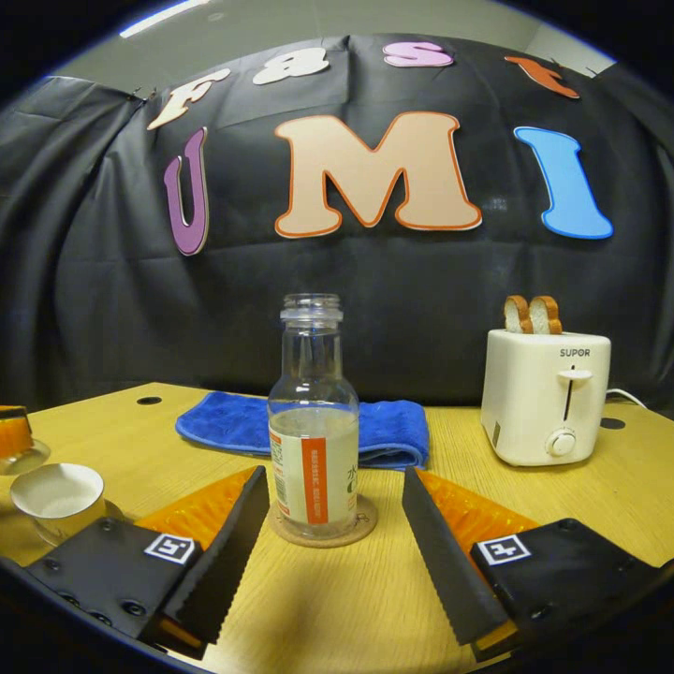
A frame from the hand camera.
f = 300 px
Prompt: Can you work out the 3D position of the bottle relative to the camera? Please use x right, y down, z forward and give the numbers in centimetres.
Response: -1.8, 3.5, 16.8

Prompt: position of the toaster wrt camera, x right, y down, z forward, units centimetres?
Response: 18.9, 2.4, 23.5

